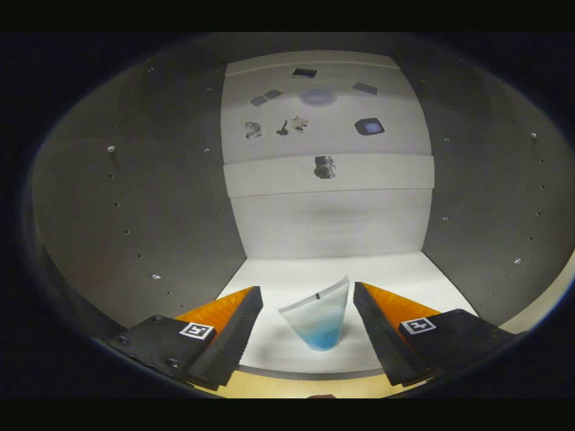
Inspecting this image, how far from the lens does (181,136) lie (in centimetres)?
22.8

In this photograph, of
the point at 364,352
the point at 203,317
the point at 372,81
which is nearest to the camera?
the point at 203,317

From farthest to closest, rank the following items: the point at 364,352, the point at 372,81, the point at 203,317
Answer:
the point at 372,81 → the point at 364,352 → the point at 203,317

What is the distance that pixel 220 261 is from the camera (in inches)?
12.14

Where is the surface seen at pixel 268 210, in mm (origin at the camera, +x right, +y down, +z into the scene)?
(-36, -11, 360)

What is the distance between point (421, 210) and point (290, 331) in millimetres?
318

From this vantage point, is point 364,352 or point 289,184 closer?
point 364,352

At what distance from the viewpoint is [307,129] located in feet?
1.005

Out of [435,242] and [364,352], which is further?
[435,242]

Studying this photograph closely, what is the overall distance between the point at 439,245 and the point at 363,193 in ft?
0.573

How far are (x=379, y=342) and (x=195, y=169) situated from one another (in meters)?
0.312

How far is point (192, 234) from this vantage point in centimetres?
25.1

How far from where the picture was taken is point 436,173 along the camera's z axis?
262 millimetres

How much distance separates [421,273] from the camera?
257 mm

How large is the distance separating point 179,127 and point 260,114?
152 mm

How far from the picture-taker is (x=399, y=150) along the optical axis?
0.279m

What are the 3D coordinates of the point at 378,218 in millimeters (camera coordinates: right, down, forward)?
(162, 6, 326)

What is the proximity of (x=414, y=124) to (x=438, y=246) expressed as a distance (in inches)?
10.04

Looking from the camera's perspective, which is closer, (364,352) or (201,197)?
(364,352)

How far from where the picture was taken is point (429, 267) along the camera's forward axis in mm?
266

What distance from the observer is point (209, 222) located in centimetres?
29.6

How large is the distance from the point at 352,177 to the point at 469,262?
0.800ft

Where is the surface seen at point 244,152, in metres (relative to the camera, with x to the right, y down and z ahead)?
(-0.080, -0.132, 0.336)
